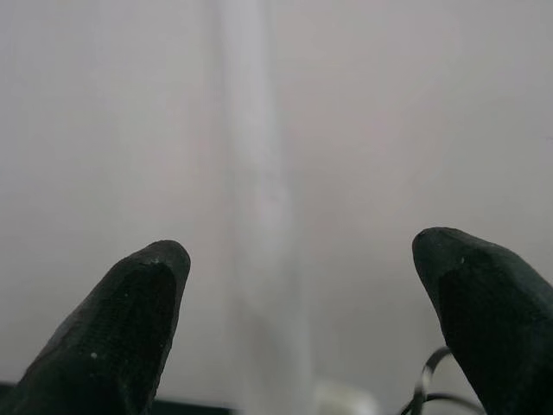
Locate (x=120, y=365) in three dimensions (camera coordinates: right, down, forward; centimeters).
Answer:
(-2.7, 2.7, 5.9)

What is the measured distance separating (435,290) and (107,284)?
7.2 centimetres

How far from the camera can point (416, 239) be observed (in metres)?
0.096

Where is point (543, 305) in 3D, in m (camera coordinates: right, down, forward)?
(0.047, 0.018, 0.061)

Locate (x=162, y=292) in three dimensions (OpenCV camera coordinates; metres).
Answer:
(-0.026, 0.019, 0.078)

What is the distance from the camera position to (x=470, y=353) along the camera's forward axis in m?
0.069

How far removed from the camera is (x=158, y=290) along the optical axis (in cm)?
7.6

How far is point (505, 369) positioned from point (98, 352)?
7.0cm

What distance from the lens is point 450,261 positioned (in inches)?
3.02

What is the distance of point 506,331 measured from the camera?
6.2 cm

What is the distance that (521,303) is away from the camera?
6.3 cm

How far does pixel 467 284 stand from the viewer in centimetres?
7.3

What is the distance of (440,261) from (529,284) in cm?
1.8

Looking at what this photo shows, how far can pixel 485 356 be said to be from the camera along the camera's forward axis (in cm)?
6.6

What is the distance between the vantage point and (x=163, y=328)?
0.252 ft

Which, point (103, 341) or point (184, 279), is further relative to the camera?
point (184, 279)
